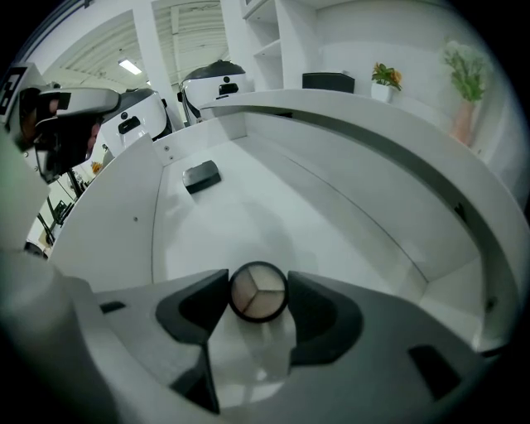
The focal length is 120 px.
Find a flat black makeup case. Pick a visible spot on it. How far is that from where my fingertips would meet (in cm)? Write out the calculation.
Where the fingertips would meet: at (250, 271), depth ≈ 10.7 cm
Flat black makeup case: at (201, 175), depth ≈ 20.8 cm
Ahead = object depth - fingertip depth = 20.8 - 10.7 = 10.1 cm
Right of the fingertips ≈ -9.4 cm
Down from the fingertips ≈ -11.8 cm
Distance = sqrt(ahead^2 + right^2 + down^2) = sqrt(10.1^2 + (-9.4)^2 + (-11.8)^2) = 18.2 cm
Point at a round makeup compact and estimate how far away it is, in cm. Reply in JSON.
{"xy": [258, 292], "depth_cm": 9.1}
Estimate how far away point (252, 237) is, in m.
0.14
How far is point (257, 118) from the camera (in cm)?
27.9
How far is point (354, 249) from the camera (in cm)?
11.8
